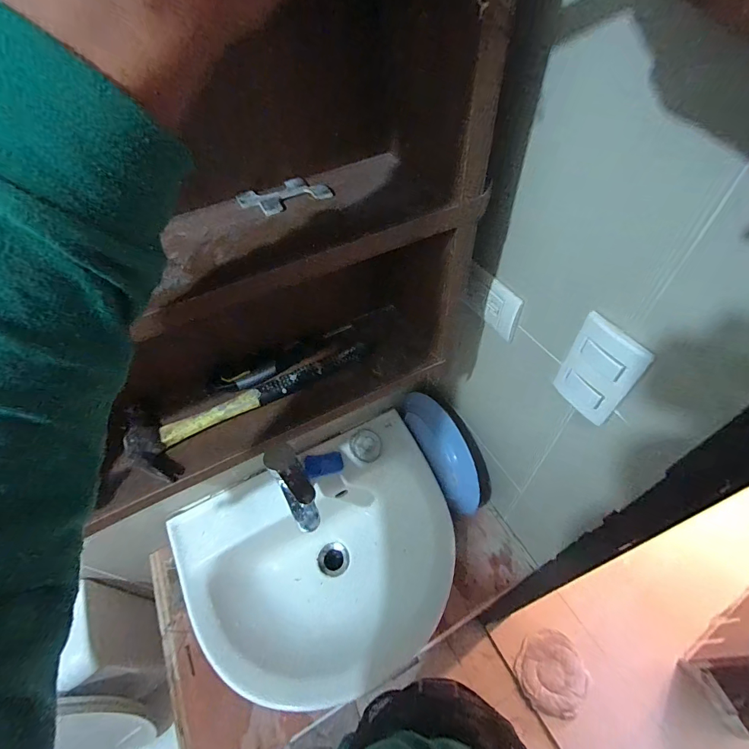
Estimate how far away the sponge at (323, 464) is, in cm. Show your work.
Edges: (304, 469), (343, 458)
True span ≈ 7.8 cm
Span in the image = √((343 - 304)² + (469 - 458)²) = 41 px
Focal length ≈ 380 px
Distance = focal length × true span / span in the image = 380 × 7.8 / 41 = 72.3 cm
